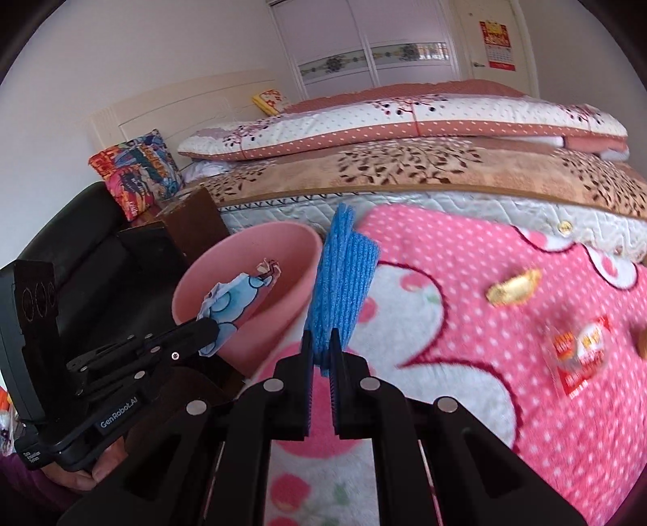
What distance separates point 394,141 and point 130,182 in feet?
3.222

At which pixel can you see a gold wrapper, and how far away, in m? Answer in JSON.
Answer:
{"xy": [514, 287], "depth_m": 0.202}

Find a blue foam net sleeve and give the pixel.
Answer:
[345, 282]

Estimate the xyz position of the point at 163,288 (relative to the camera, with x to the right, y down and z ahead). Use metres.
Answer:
(-0.506, 0.042, 0.686)

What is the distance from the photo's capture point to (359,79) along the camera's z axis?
2.027 m

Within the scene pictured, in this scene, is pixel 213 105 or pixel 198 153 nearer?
pixel 198 153

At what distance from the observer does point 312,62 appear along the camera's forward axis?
200.9 cm

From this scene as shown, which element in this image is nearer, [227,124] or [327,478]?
[327,478]

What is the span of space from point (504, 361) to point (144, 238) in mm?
886

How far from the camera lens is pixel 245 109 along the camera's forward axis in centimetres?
146.6

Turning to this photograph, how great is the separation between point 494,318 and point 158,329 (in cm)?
70.2

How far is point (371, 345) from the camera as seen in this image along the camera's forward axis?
0.222 m

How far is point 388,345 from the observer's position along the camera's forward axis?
21.6 centimetres

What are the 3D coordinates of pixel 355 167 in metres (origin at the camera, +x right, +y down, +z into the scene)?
(0.083, -0.259, 0.561)

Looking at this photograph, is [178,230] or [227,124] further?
[227,124]

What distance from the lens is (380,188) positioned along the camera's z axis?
0.510m

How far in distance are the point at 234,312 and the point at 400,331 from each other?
14.9cm

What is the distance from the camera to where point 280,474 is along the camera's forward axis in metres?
0.146

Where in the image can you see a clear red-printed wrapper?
(582,356)

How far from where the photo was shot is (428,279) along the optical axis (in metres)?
0.257

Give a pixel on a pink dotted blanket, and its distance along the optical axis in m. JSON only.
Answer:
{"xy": [505, 323], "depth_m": 0.190}
